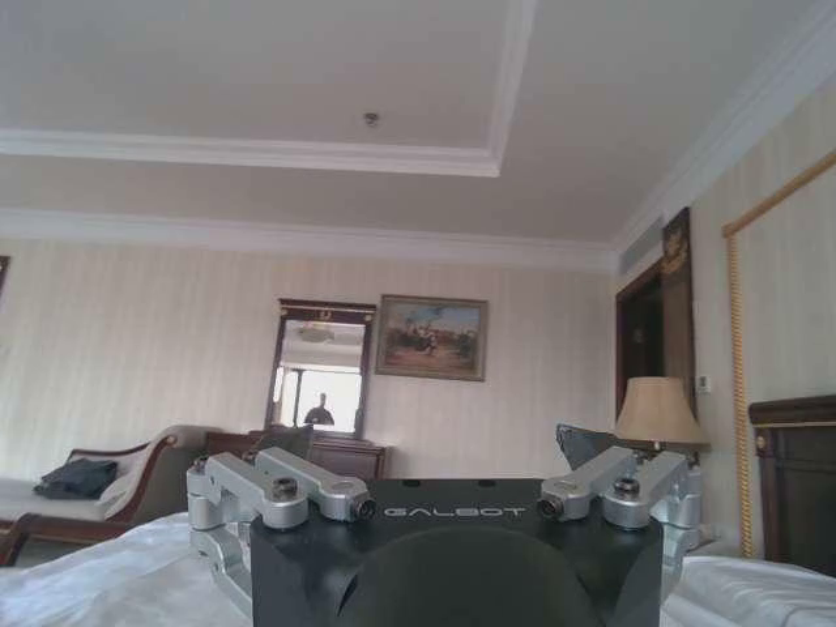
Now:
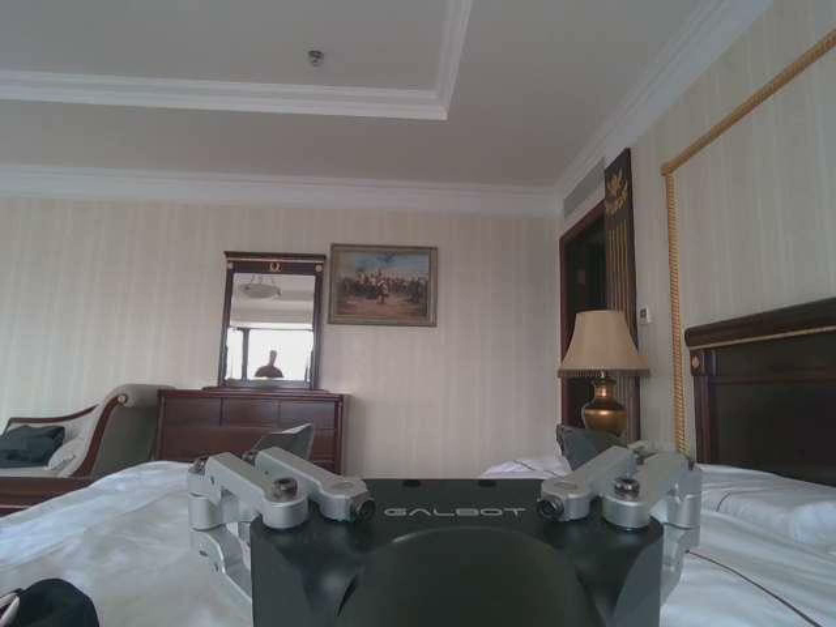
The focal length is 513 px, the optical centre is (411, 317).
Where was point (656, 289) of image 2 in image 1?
[717, 357]
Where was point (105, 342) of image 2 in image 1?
[163, 382]
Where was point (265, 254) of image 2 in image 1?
[318, 302]
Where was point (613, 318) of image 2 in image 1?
[669, 385]
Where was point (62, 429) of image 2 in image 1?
[116, 464]
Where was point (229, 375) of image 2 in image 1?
[279, 418]
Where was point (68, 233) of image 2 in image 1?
[139, 277]
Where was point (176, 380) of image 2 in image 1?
[225, 423]
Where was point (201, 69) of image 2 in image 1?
[266, 131]
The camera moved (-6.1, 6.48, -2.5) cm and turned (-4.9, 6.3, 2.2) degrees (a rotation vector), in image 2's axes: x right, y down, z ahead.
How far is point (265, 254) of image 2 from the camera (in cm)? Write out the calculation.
Match in image 1: (318, 302)
Lens distortion: small
With the camera's turn undone = (318, 302) rotated by (4.9, -6.3, -2.2) degrees = (256, 262)
Disparity in x = 256 - 265 = -9 px, too small to triangulate
Depth: about 374.9 cm
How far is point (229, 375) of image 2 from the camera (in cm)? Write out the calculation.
Match in image 1: (279, 418)
Lens distortion: small
With the camera's turn undone = (279, 418) rotated by (4.9, -6.3, -2.2) degrees = (222, 382)
Disparity in x = 222 - 229 = -7 px, too small to triangulate
Depth: about 365.2 cm
